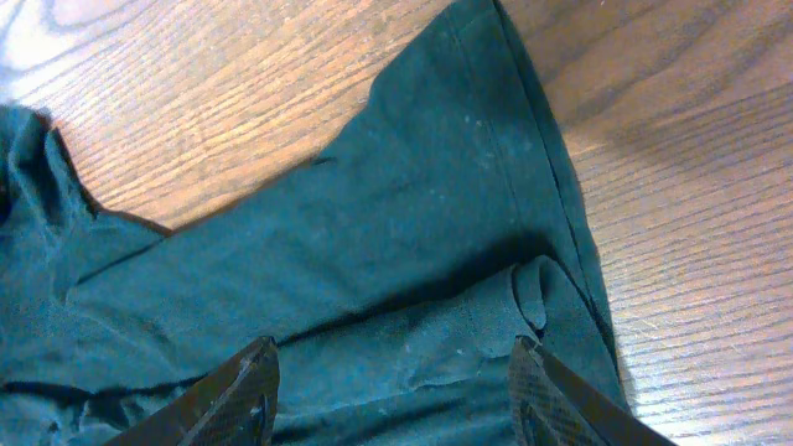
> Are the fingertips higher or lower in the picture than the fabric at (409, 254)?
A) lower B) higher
A) lower
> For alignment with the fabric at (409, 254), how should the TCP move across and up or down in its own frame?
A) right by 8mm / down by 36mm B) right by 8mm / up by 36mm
A) right by 8mm / down by 36mm
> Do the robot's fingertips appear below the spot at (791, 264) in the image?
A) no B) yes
B) yes
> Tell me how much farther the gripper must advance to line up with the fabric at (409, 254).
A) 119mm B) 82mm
A) 119mm
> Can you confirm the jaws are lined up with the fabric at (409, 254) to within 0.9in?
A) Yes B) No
B) No
